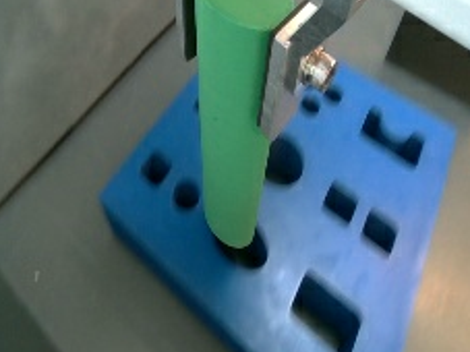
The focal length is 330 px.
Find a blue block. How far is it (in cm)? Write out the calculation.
Pixel: (353, 191)
Edge pixels: (111, 182), (422, 261)
Size in the image = sqrt((422 - 111)**2 + (261 - 182)**2) = 321 px
True size ~ 24.6 cm
Distance from the camera = focal length * true size / size in the image = 330 * 24.6 / 321 = 25.3 cm
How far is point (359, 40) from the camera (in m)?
0.43
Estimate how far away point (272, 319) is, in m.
0.22
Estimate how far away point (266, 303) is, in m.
0.23
